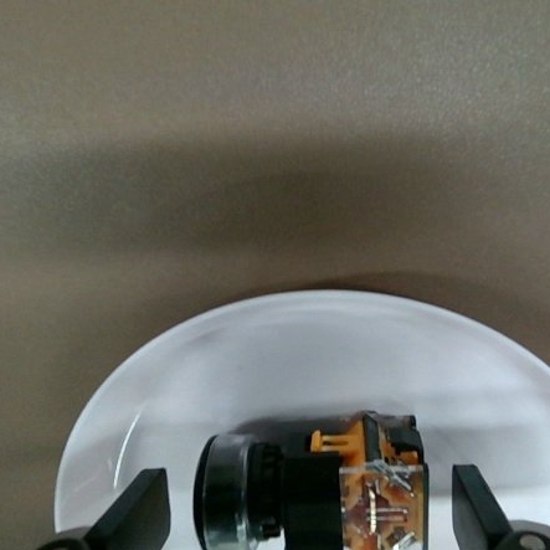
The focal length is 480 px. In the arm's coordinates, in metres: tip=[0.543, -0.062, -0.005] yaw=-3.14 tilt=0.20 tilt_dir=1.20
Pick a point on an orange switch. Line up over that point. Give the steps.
Orange switch: pixel (315, 503)
Where the gripper would land: (310, 474)
Offset right in the picture ≈ 0.006 m
Offset up in the picture ≈ 0.010 m, ignoring height (the point only appears below the landing spot because of the viewpoint)
Picture right, in the arm's axes = (cos(yaw), sin(yaw)) = (cos(-3.14), sin(-3.14)) = (-1.000, -0.002)
Picture up, in the arm's axes = (-sin(yaw), cos(yaw)) = (0.002, -1.000)
Move = offset right × picture right + offset up × picture up = 0.006 × (-1.000, -0.002) + 0.010 × (0.002, -1.000) = (-0.006, -0.010) m
Goal = tip + move = (0.543, -0.062) + (-0.006, -0.010) = (0.537, -0.072) m
Distance to move = √((-0.006)² + (-0.010)²) = 0.012 m
Lined up already (within 0.02 m)? 0.012 < 0.02, so yes
